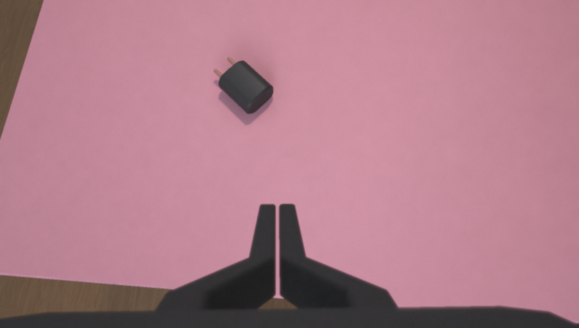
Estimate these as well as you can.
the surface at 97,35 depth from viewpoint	458 mm
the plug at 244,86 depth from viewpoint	395 mm
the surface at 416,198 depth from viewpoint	371 mm
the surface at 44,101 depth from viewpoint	437 mm
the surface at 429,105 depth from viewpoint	397 mm
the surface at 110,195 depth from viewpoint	397 mm
